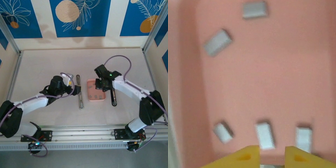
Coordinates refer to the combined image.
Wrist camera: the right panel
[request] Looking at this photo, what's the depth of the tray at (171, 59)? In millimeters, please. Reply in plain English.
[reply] The picture puts the tray at (171, 59) at a depth of 171 mm.
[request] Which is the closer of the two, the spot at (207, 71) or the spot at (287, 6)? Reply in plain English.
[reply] Weighing the spot at (207, 71) against the spot at (287, 6) for camera distance, the nearer is the spot at (287, 6).
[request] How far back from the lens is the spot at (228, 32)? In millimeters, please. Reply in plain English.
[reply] The camera is separated from the spot at (228, 32) by 194 mm.
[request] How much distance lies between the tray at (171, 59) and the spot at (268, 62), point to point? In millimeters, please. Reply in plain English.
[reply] The straight-line distance between the tray at (171, 59) and the spot at (268, 62) is 78 mm.
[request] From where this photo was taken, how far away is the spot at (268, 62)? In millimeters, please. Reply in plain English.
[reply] Looking through the camera, the spot at (268, 62) is about 188 mm away.
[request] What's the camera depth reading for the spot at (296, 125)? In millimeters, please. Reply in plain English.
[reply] The spot at (296, 125) sits 189 mm from the camera.
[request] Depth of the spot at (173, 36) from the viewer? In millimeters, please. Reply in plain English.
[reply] The distance from the camera to the spot at (173, 36) is 174 mm.
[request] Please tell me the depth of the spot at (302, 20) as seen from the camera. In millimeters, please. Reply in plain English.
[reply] In camera coordinates, the spot at (302, 20) has a depth of 176 mm.
